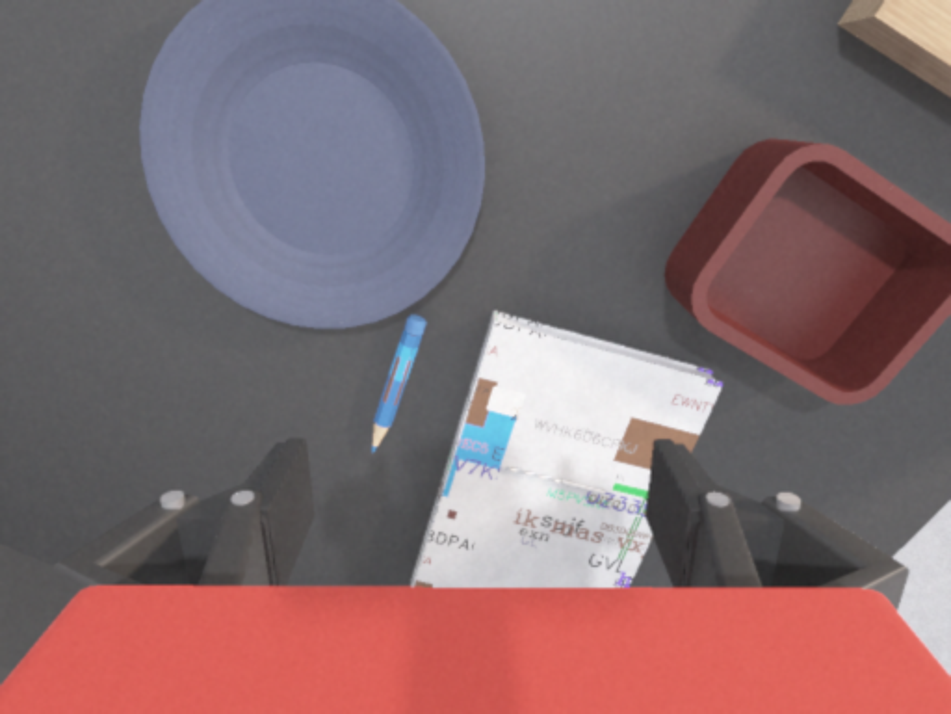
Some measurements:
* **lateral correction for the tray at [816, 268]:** right
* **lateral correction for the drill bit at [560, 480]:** right
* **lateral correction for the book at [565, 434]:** right
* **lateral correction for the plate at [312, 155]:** left
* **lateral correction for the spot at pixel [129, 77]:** left
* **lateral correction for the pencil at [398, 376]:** left
